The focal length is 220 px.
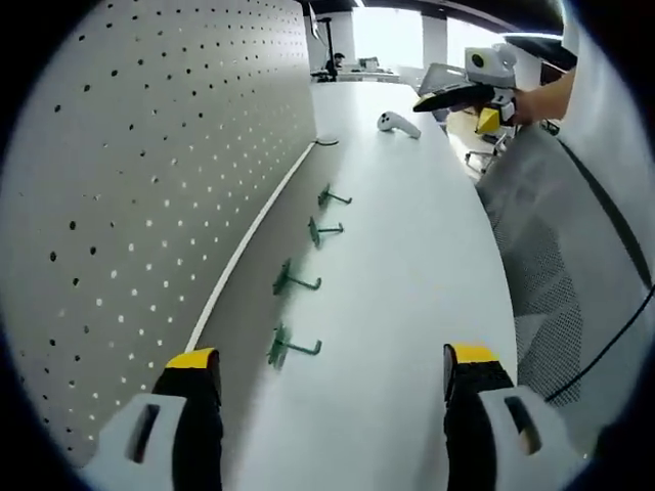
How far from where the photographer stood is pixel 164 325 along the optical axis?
0.491 ft

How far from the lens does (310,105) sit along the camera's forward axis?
415 mm

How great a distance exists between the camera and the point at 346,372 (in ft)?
0.564

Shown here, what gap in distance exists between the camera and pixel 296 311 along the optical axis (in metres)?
0.215

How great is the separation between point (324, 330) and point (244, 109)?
0.899 ft

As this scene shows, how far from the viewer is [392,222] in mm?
287

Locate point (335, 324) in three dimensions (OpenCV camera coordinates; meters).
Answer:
(0.005, 0.073, 0.203)

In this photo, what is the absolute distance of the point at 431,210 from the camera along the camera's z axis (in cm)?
30.0

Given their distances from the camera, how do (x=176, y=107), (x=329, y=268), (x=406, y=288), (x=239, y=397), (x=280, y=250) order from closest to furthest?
(x=176, y=107) < (x=239, y=397) < (x=406, y=288) < (x=329, y=268) < (x=280, y=250)

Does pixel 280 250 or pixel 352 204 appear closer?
pixel 280 250

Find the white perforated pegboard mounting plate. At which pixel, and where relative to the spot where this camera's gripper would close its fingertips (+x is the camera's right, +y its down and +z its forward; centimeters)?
[154, 184], offset (-14.1, -10.4, 0.3)

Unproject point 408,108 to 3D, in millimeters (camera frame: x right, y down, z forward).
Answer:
(326, -585, 719)

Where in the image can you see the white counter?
(409,307)

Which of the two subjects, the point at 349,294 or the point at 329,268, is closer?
the point at 349,294

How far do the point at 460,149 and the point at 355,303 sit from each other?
2898mm

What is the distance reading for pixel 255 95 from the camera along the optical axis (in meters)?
0.225

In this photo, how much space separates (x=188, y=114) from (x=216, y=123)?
4.2 cm

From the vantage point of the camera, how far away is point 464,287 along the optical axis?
21.3cm

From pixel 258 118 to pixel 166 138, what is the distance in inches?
6.16
